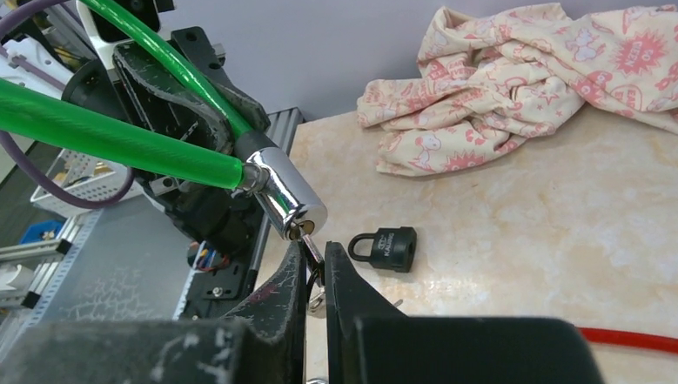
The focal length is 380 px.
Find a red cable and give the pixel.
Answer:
(638, 342)

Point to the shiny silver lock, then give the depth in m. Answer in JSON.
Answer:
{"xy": [284, 194], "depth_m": 0.147}

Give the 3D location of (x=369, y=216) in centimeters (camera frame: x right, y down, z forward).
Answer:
(4.3, 3.5, 54.2)

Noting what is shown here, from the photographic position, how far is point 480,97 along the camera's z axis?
49.6 cm

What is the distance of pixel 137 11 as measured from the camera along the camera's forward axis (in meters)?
0.255

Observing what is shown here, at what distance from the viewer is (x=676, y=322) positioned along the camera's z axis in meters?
0.335

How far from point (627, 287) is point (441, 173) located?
9.76 inches

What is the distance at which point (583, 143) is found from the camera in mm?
475

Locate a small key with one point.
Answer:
(311, 245)

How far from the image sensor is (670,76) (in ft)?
1.393

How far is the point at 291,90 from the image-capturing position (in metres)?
0.747

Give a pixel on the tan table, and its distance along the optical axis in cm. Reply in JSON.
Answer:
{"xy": [530, 229], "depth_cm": 43.7}

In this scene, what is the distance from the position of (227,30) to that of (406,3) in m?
0.307

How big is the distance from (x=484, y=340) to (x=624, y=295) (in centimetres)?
43.0

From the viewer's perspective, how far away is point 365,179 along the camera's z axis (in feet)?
1.925

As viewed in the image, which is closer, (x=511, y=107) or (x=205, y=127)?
(x=205, y=127)

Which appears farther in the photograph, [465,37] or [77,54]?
[77,54]

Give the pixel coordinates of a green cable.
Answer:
(111, 129)

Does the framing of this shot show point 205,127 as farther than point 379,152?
No

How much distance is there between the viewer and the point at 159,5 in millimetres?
266

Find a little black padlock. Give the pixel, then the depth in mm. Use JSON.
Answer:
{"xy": [384, 247], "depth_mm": 470}

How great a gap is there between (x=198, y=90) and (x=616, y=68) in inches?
19.31

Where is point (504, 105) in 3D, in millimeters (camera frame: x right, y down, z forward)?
(206, -108, 473)
